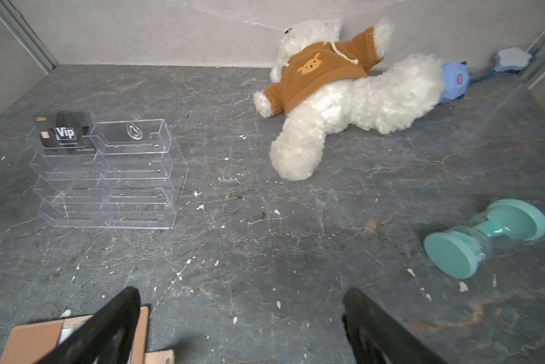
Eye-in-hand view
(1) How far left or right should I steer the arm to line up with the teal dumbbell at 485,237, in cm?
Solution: 25.4 centimetres to the right.
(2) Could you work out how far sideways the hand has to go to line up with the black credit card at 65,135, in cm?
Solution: 24.8 centimetres to the left.
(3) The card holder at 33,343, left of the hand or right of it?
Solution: Left.
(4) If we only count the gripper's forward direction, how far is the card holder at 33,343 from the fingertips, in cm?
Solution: 7.1 centimetres.
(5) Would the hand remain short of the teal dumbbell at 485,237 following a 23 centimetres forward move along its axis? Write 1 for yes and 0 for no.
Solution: 0
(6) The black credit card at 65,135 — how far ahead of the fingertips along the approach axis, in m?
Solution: 0.230 metres.
